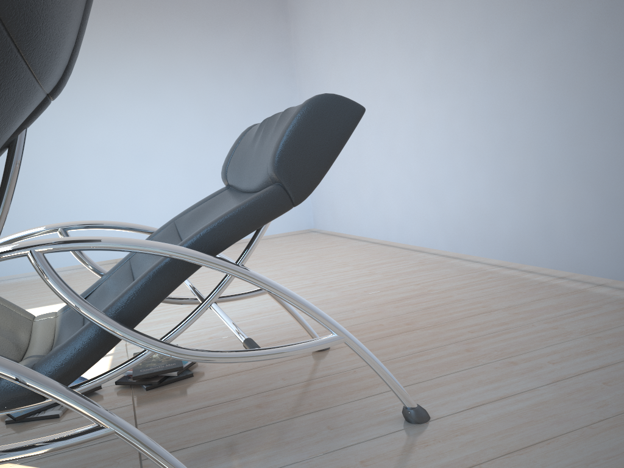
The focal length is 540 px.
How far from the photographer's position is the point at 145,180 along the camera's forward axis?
19.3 feet

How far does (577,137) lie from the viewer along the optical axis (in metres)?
2.77

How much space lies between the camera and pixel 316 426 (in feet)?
5.26

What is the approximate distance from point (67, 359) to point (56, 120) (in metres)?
4.96

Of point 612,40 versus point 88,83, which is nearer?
point 612,40

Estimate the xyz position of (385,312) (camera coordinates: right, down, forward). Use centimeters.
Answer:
(37, 40, 272)

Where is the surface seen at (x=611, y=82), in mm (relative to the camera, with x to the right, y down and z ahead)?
(1411, -713, 2545)

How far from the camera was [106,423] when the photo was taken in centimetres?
106

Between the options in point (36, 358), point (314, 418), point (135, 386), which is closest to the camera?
point (36, 358)

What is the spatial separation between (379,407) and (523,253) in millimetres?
1956

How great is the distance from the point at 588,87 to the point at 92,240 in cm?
247

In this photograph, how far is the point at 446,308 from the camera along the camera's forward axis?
2.68 meters

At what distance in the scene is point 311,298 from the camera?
3.21 m

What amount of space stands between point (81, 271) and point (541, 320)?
4.58m

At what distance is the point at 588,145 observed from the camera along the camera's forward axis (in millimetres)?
2719

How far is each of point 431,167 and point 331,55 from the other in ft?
6.54

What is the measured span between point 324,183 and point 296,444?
471 centimetres

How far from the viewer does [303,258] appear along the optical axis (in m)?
4.72

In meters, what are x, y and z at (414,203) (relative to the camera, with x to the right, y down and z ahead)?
(0.82, -0.25, 4.35)

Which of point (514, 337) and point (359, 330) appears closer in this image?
point (514, 337)

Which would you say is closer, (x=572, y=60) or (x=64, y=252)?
(x=572, y=60)

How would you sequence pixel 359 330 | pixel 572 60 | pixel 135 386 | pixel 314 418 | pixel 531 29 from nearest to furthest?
pixel 314 418, pixel 135 386, pixel 359 330, pixel 572 60, pixel 531 29

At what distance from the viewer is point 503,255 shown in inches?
136
